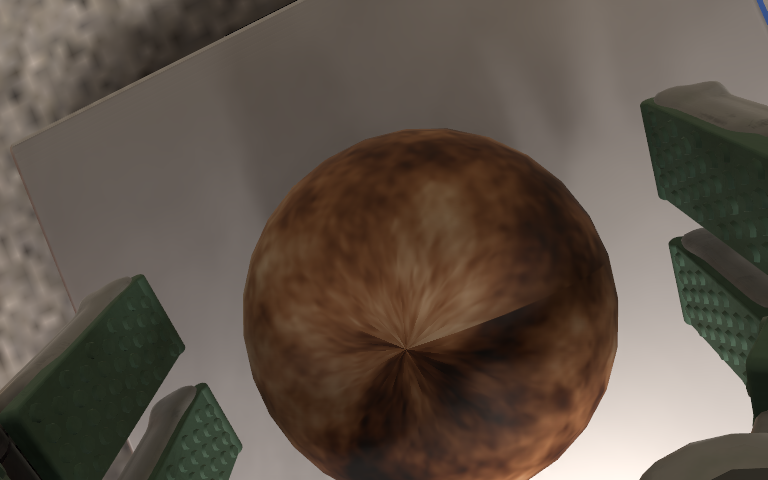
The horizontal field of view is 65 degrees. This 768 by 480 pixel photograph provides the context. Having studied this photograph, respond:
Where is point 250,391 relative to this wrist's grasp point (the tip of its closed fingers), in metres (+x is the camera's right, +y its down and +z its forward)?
(-0.051, 0.037, 0.073)

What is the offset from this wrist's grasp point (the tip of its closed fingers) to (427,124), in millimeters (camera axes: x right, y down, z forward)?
(7, -49, 61)

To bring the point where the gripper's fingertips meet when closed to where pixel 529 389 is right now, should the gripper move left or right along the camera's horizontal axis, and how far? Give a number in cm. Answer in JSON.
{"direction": "right", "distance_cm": 1.8}

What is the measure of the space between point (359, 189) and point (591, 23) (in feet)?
0.365

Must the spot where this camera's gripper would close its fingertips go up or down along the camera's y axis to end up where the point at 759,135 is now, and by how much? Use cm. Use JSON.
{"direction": "up", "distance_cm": 2.7}

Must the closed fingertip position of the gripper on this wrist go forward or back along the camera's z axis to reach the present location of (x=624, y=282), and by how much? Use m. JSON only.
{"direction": "forward", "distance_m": 0.054}

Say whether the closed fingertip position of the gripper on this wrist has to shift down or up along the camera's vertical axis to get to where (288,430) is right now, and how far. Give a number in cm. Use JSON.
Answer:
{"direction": "down", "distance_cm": 2.4}

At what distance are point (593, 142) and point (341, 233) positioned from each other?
0.350 feet

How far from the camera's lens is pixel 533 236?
106mm

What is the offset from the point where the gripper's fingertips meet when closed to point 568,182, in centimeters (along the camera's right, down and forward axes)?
(4.9, -3.1, 5.5)

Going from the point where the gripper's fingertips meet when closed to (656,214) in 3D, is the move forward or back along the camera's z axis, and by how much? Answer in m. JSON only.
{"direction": "forward", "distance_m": 0.052}

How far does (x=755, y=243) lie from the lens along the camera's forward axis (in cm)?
8.7

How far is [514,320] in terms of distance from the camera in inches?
3.97

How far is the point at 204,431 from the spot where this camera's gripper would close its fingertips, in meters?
0.055

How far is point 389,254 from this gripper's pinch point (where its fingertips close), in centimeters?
2.9

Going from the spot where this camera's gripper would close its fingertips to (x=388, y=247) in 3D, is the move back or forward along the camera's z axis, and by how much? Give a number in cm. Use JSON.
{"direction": "back", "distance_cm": 2.6}

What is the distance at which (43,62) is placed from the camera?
265 millimetres

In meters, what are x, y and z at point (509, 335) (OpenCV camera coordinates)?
(0.021, 0.016, 0.100)

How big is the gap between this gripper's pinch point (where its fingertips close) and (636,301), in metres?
0.088

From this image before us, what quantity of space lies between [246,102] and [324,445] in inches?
4.90
